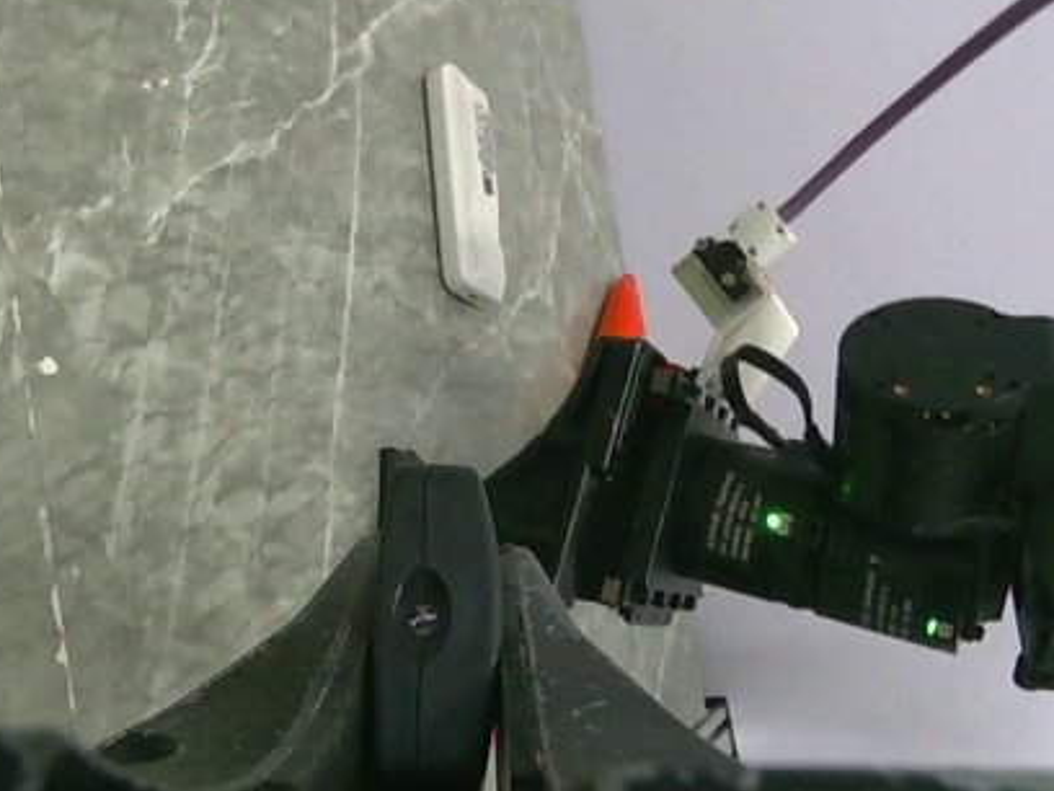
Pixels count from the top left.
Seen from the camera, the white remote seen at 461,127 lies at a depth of 55.0 centimetres.
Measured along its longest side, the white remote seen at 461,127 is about 13.6 centimetres.
